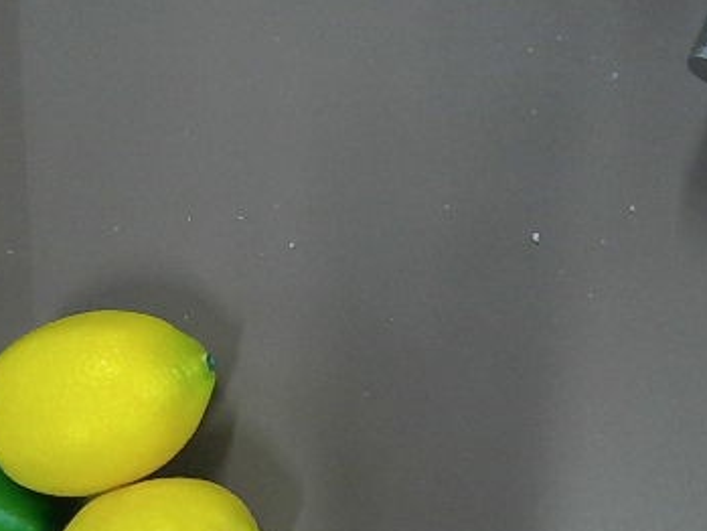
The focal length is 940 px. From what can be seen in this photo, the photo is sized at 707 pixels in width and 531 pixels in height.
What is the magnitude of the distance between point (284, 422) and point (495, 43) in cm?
16.9

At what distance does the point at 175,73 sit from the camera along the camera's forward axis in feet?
1.322

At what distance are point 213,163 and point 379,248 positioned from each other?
79 mm

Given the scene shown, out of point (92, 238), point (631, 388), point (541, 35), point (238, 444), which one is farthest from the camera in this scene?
point (92, 238)

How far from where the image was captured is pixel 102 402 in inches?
13.38

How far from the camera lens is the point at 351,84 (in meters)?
0.379

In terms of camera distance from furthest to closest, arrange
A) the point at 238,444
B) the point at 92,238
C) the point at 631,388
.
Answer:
the point at 92,238
the point at 238,444
the point at 631,388

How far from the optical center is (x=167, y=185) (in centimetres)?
40.0

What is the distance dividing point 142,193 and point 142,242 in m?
0.020

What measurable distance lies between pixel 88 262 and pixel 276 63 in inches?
4.50

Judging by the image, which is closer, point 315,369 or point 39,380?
point 39,380

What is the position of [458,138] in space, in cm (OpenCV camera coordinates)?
(4.1, -4.9, 36.4)

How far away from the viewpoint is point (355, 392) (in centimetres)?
36.8

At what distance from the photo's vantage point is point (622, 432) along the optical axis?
0.335 metres

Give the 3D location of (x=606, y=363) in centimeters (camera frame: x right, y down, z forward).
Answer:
(9.4, 3.6, 33.9)

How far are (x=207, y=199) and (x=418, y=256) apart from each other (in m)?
0.091

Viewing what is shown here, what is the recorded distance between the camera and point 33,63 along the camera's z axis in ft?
1.390

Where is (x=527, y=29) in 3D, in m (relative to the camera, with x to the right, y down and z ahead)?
(0.066, -0.089, 0.359)

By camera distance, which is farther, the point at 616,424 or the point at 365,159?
the point at 365,159

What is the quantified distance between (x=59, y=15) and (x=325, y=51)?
12.0 centimetres

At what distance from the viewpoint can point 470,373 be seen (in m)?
0.354

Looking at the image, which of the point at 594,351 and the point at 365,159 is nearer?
the point at 594,351

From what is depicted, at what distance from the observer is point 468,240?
1.178 feet
